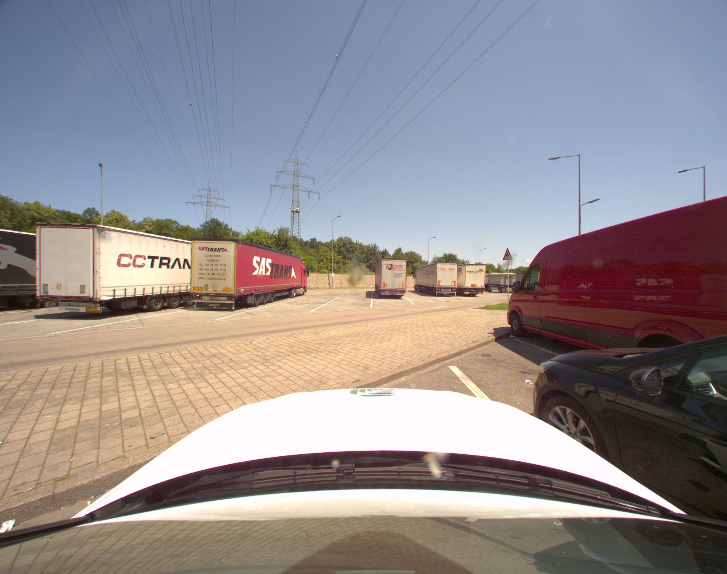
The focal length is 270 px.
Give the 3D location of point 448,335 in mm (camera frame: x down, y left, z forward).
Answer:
(1394, -2230, 7603)

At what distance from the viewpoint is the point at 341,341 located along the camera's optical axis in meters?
6.79

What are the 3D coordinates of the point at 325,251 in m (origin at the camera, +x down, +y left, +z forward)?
(-6.61, 8.58, 53.66)

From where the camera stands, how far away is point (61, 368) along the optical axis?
4.53m

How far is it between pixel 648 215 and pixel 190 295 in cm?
1786

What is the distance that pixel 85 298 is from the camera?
37.4 ft

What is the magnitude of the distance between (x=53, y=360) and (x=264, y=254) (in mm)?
13869

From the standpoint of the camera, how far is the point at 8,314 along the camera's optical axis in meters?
12.8

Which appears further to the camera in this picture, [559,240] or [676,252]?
[559,240]

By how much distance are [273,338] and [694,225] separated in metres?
7.69

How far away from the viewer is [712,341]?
1.42 metres

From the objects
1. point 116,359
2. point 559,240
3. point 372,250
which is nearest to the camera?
point 116,359

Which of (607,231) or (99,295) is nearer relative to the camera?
(607,231)

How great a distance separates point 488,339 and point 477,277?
27573 millimetres

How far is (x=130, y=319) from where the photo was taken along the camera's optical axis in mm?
12215

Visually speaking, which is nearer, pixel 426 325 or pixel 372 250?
pixel 426 325

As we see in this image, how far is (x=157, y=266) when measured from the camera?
1456 cm

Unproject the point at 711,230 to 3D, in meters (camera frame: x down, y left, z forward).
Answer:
(-0.64, -4.03, 3.20)

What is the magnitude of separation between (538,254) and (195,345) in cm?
857

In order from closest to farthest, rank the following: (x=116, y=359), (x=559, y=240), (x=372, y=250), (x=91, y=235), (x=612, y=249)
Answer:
(x=612, y=249), (x=116, y=359), (x=559, y=240), (x=91, y=235), (x=372, y=250)

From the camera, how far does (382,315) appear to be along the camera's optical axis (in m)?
13.2

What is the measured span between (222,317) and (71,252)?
6366mm

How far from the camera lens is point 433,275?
1315 inches
